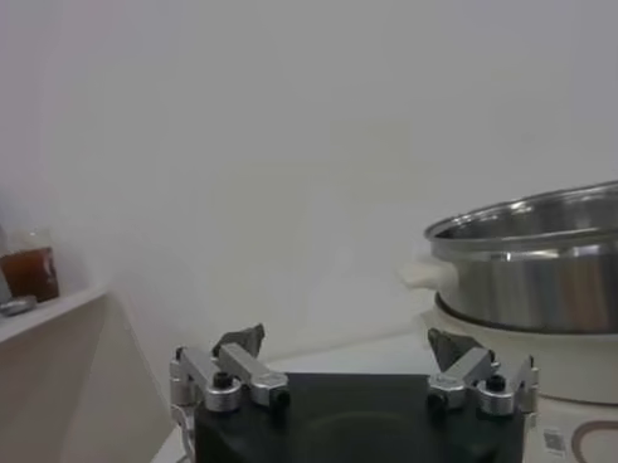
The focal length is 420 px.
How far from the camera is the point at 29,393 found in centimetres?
83.4

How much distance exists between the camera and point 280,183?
29.22 inches

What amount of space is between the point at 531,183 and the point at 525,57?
0.687 ft

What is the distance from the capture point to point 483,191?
0.707m

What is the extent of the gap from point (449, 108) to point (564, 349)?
19.83 inches

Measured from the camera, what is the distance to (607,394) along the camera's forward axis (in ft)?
0.921

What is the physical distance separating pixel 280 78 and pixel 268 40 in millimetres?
65

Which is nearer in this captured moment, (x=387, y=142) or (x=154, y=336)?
(x=387, y=142)

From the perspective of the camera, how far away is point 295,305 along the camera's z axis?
2.538 feet

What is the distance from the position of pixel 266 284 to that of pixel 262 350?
129mm

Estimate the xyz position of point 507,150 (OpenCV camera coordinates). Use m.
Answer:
(0.341, -0.139, 0.691)

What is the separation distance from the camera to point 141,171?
0.761 metres

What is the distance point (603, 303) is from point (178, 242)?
67.0 cm

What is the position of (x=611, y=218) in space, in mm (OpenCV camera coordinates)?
(351, -15, 458)

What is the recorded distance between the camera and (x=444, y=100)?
2.273 feet

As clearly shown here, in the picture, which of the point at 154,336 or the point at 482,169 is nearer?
the point at 482,169

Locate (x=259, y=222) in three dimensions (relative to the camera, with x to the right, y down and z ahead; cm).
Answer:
(-8.8, -1.7, 75.6)

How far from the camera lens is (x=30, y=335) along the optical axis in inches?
31.79

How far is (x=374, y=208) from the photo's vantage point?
2.405 feet

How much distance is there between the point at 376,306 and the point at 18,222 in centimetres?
68.2

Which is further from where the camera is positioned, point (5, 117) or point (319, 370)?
point (5, 117)
